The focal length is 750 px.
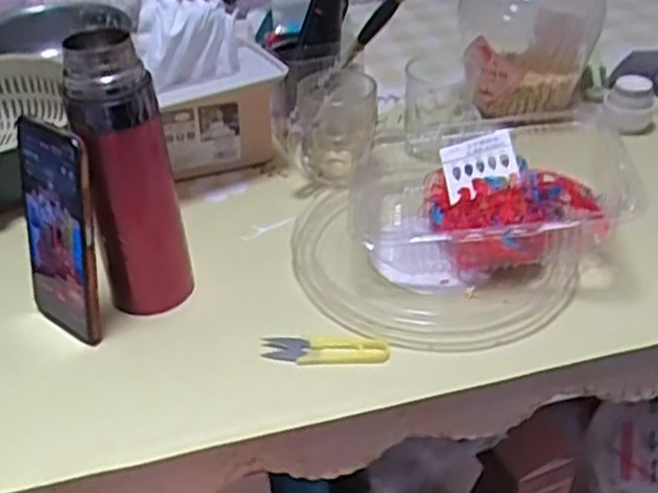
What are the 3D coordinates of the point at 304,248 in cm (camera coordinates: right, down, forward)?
(-2.1, 0.2, 62.7)

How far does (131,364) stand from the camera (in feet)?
1.818

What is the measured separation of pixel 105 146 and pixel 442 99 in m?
0.440

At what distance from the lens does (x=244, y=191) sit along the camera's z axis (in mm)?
739

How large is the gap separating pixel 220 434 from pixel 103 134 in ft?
0.717

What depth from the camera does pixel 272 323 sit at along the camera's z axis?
57.8cm

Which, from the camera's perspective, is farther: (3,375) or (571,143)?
(571,143)

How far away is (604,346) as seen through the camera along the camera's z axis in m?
0.553

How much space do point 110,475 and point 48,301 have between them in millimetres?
171

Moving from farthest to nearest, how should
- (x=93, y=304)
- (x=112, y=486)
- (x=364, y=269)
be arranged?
(x=364, y=269) > (x=93, y=304) > (x=112, y=486)

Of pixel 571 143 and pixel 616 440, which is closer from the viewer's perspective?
pixel 571 143

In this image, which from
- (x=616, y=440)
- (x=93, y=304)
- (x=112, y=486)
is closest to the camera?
(x=112, y=486)

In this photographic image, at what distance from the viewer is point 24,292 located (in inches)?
24.47

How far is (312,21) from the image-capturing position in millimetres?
829

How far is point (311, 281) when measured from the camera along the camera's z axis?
0.611 m

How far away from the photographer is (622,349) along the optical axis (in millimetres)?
556

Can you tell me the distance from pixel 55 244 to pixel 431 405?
300 mm

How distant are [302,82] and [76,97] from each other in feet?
0.970

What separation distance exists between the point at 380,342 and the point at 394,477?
0.204 meters

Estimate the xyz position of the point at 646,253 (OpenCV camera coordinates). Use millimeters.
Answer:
(274, 6, 649)

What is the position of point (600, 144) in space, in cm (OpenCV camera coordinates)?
(27.0, -10.2, 74.7)

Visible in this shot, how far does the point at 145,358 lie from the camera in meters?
0.560

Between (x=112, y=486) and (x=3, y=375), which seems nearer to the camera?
(x=112, y=486)
